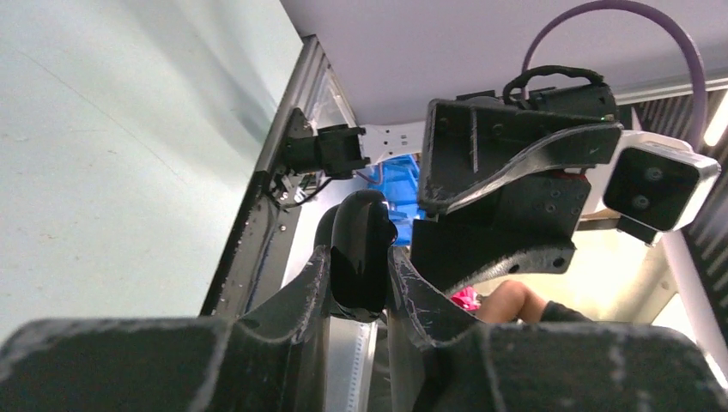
Where along the depth axis is the spot at pixel <27, 306>, counting from the camera?
=> 29.3 centimetres.
Need to know how much deeper the spot at pixel <652, 259> is than the spot at pixel <665, 221>.
=> 356.6 centimetres.
does the spot at pixel <528, 247> sit further than 40 centimetres away from the lens
Yes or no?
=> No.
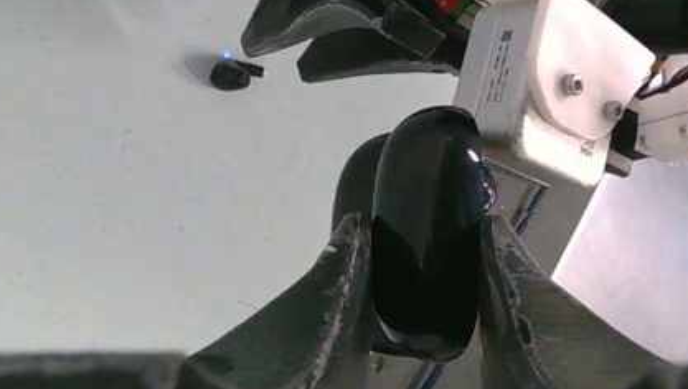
Where along the depth axis is the spot at pixel <626, 91>, counting from the camera?
=> 18.2 centimetres.
Need to know how much deeper the spot at pixel <159, 322> is than the spot at pixel <494, 253>.
=> 22.9 centimetres.
does the spot at pixel <114, 274> sit further than 20 centimetres away from the lens
Yes or no?
=> Yes.
